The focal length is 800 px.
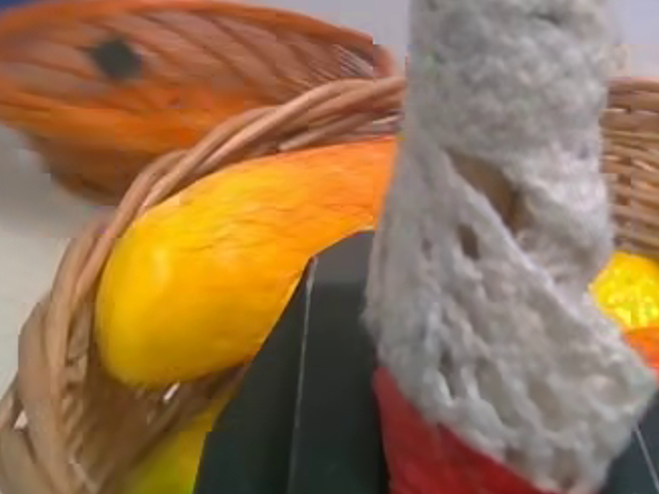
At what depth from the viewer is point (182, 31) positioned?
51.6 cm

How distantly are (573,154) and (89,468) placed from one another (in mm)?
130

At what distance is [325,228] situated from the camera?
16.9 cm

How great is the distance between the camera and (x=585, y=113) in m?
0.054

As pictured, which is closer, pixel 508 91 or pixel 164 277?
pixel 508 91

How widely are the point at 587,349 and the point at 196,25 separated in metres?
0.494

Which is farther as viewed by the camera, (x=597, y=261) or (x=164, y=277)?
(x=164, y=277)

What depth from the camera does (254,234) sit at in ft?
0.548

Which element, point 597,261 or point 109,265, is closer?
point 597,261

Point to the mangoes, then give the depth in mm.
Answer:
[242,255], 165 mm

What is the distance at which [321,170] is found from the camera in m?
0.181

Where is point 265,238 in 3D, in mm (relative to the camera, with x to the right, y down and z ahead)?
(-13, -2, 167)

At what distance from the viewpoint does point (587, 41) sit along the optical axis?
5.3cm

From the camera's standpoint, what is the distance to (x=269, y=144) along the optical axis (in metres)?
0.216

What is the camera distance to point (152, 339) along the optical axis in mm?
165

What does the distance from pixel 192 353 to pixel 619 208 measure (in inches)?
5.09

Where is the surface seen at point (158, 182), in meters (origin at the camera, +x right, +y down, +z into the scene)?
(-0.041, -0.016, 0.193)
